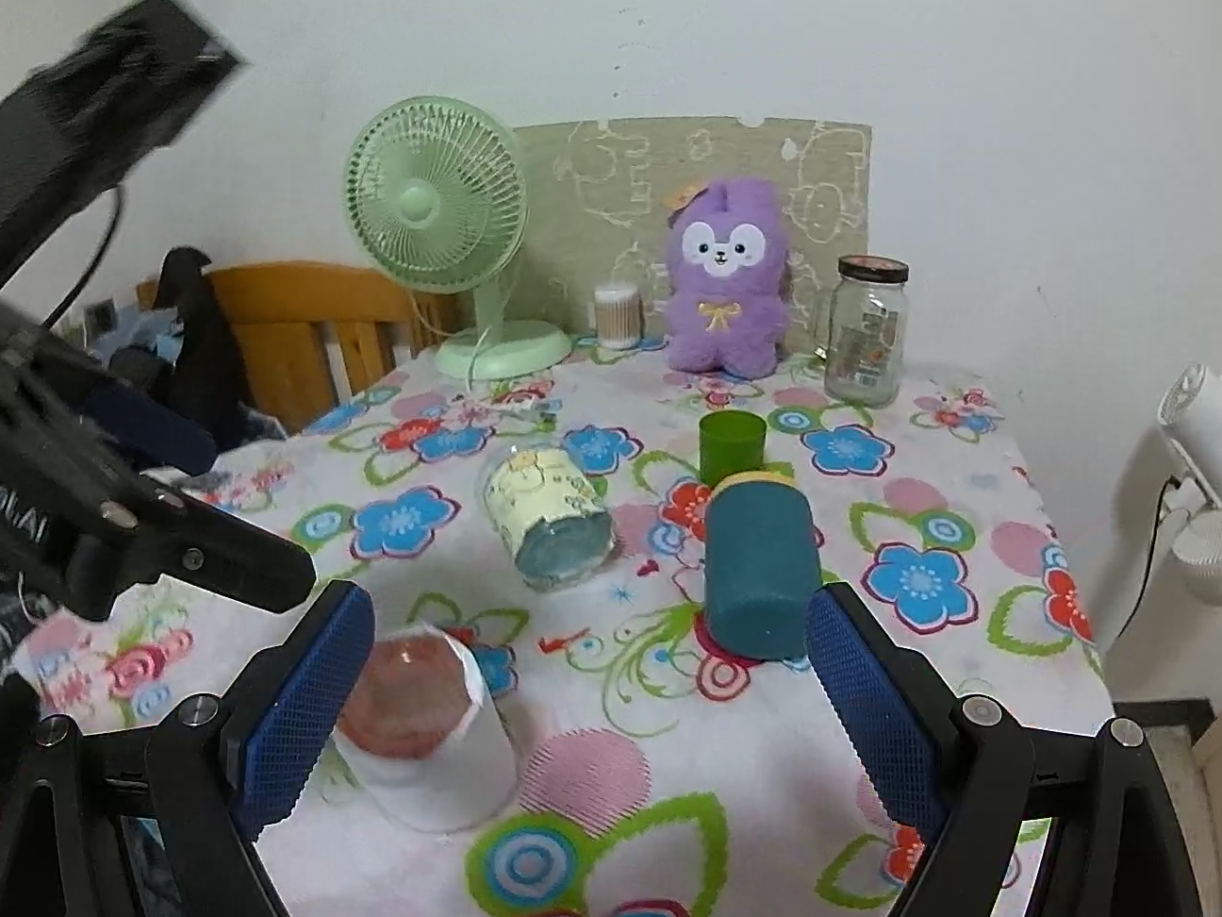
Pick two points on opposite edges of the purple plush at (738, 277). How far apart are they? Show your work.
Real span ≈ 12.3 cm
Opposite edges: (670, 277), (782, 277)
Span in pixels = 782 - 670 = 112 px
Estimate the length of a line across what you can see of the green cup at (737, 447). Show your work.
Real span ≈ 4.8 cm
Opposite edges: (700, 449), (764, 447)
Span in pixels = √((764 - 700)² + (449 - 447)²) = 64 px
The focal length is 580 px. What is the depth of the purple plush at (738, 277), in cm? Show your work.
Distance = focal length · real span / span in pixels = 580 · 12.3 / 112 = 63.7 cm
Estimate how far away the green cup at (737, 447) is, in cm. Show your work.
Distance = focal length · real span / span in pixels = 580 · 4.8 / 64 = 43.5 cm
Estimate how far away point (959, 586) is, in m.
0.305
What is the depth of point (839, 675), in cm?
9.5
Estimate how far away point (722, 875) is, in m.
0.178
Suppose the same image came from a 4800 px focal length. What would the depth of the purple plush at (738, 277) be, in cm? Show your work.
Distance = focal length · real span / span in pixels = 4800 · 12.3 / 112 = 527.1 cm
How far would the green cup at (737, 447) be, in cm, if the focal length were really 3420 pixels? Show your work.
Distance = focal length · real span / span in pixels = 3420 · 4.8 / 64 = 256.5 cm
